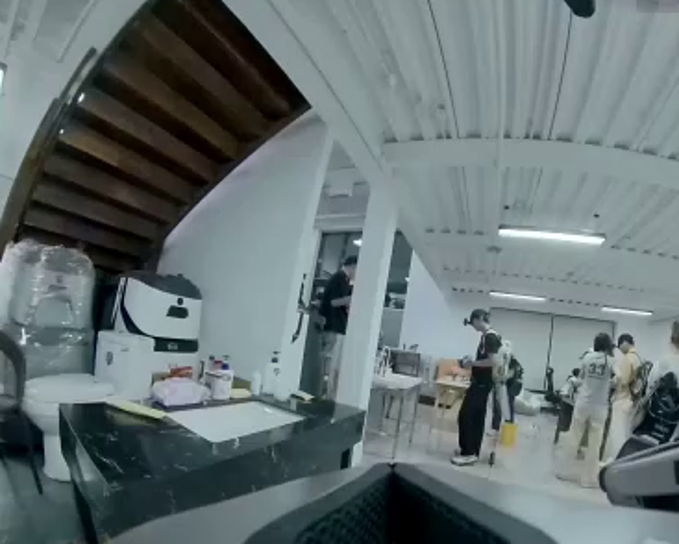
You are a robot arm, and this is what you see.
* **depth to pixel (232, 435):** 2 feet.
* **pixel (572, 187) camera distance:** 7 feet.
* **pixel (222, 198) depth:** 8 feet.
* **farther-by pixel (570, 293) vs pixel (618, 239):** 4 feet.
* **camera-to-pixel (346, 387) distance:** 8 feet.
